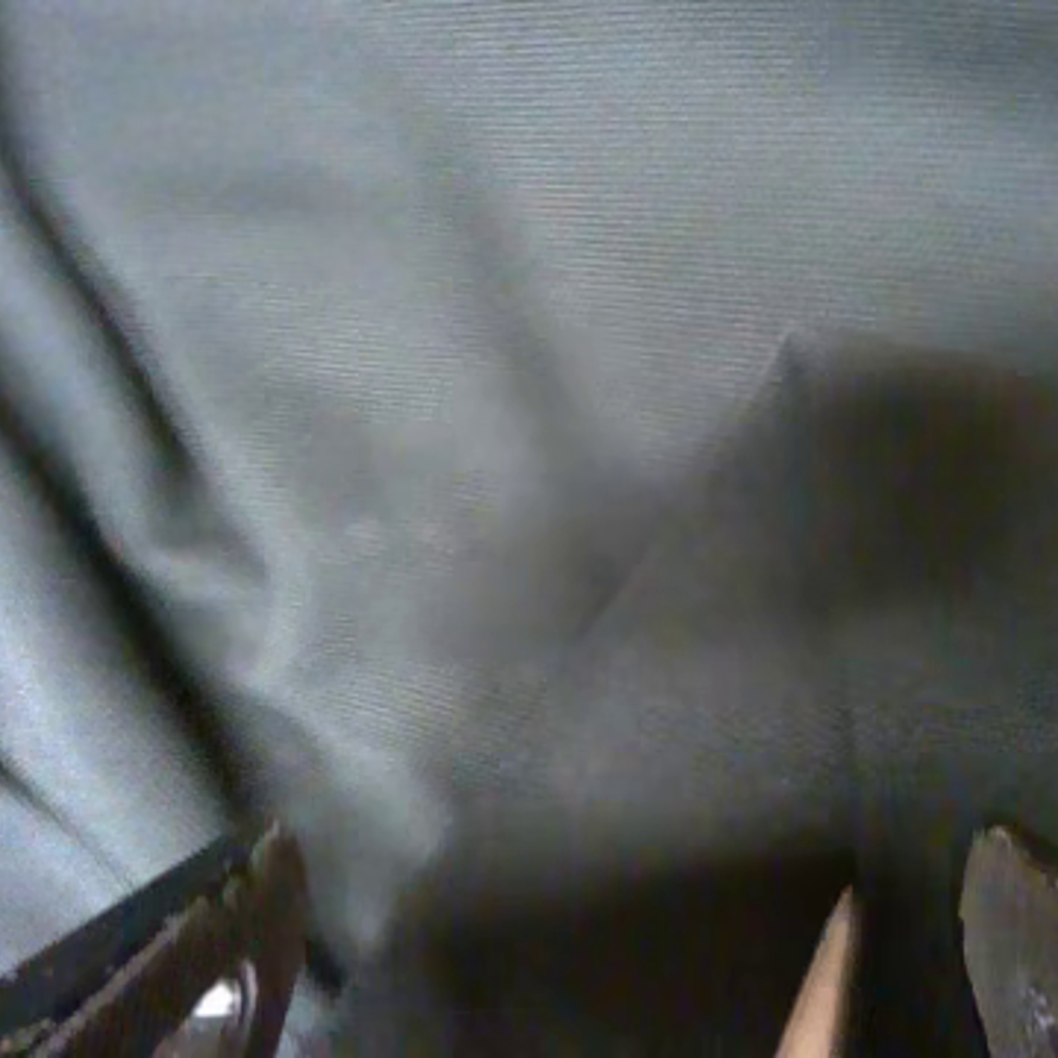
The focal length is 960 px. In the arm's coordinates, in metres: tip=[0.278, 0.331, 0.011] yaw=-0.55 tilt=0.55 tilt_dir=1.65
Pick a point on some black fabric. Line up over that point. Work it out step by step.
Black fabric: pixel (318, 471)
Where the gripper would land: (686, 820)
Offset right in the image ≈ -0.054 m
Offset up in the image ≈ 0.043 m
Image right, in the arm's axes = (cos(yaw), sin(yaw)) = (cos(-0.55), sin(-0.55)) = (0.853, -0.523)
Image up, in the arm's axes = (-sin(yaw), cos(yaw)) = (0.523, 0.853)
Move = offset right × image right + offset up × image up = -0.054 × (0.853, -0.523) + 0.043 × (0.523, 0.853) = (-0.024, 0.065) m
Target = tip + move = (0.278, 0.331) + (-0.024, 0.065) = (0.254, 0.396) m
Distance to move = √((-0.024)² + 0.065²) = 0.069 m
Lined up already (within 0.02 m)? 0.069 ≥ 0.02, so no
